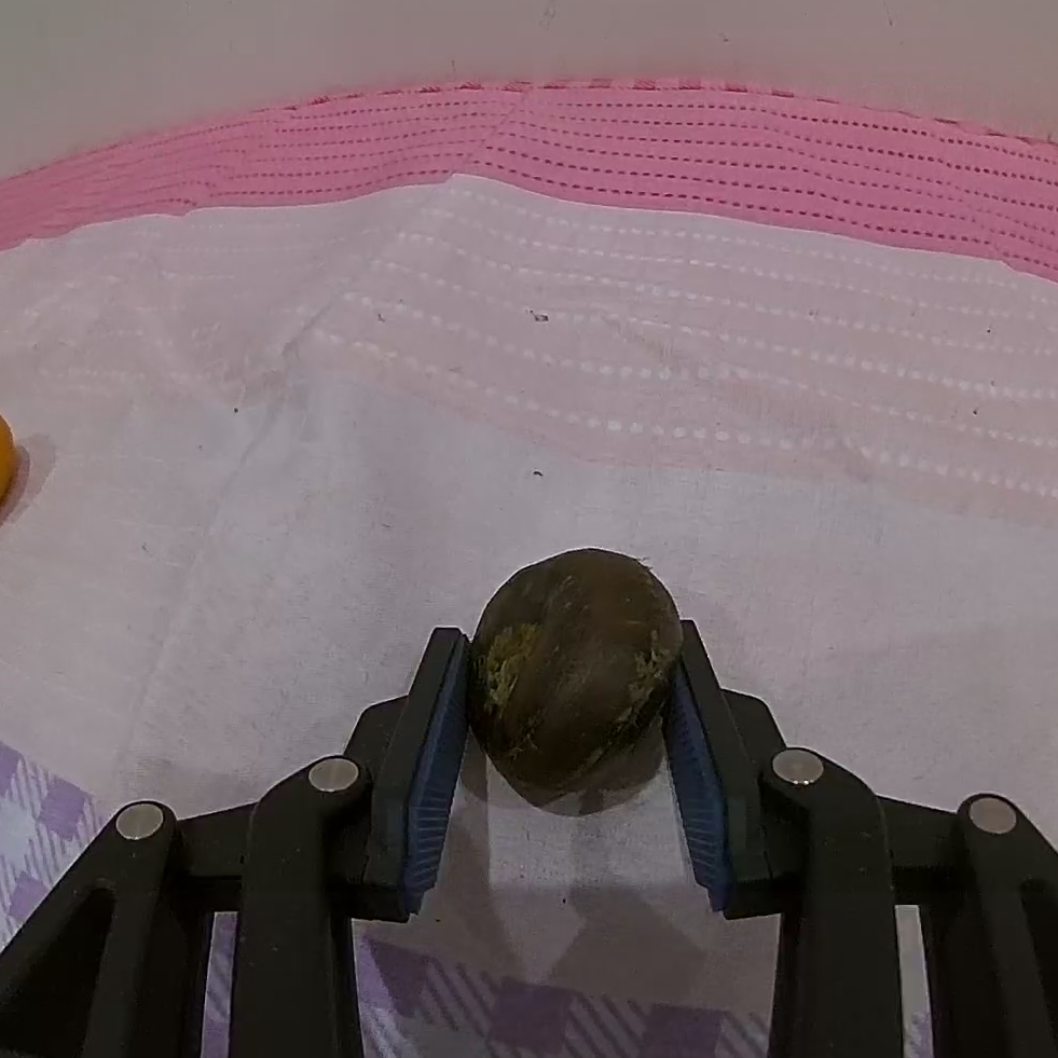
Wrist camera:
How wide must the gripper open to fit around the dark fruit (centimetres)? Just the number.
4
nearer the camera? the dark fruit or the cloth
dark fruit
